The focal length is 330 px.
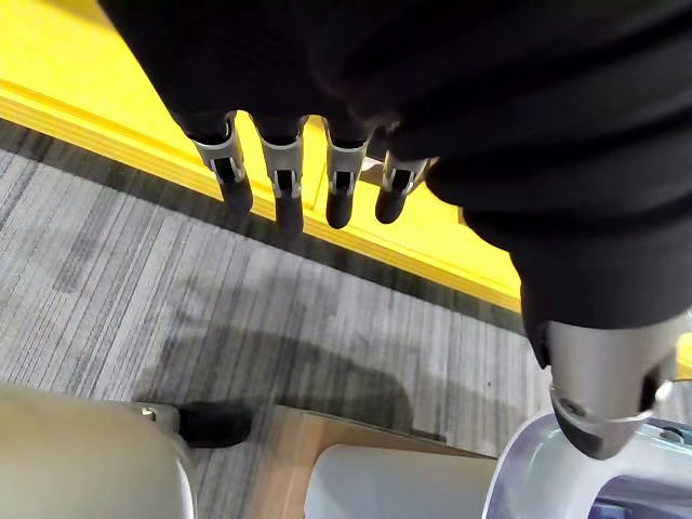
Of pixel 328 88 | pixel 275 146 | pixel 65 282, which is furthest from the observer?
pixel 65 282

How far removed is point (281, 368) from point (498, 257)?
41.2cm

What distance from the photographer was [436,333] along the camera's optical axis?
0.695 meters

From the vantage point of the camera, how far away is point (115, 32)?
16.19 inches

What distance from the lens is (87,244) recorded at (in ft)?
1.682

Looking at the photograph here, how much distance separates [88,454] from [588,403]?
181 millimetres

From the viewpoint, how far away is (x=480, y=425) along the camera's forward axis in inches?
26.27

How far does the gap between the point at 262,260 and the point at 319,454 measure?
345 mm

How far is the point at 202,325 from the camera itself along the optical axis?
53.9 centimetres

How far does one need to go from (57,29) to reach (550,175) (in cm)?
57.7

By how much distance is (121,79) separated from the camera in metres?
0.395

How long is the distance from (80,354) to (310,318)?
342 mm

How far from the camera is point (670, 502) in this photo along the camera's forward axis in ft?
0.434

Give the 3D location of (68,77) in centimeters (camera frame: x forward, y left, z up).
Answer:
(37.7, 32.9, 22.4)

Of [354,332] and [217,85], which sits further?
[354,332]

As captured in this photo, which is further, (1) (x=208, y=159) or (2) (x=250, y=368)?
(2) (x=250, y=368)

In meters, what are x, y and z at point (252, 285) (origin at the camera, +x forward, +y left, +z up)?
(0.586, 0.180, -0.028)

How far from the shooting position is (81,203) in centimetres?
52.7

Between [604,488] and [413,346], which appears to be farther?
[413,346]

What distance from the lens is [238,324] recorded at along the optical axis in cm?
55.8

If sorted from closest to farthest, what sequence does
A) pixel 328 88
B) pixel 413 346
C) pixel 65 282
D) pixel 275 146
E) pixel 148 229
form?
pixel 328 88 → pixel 275 146 → pixel 65 282 → pixel 148 229 → pixel 413 346

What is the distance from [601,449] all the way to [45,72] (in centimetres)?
57.9

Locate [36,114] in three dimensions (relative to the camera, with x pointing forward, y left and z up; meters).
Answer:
(0.379, 0.369, 0.183)
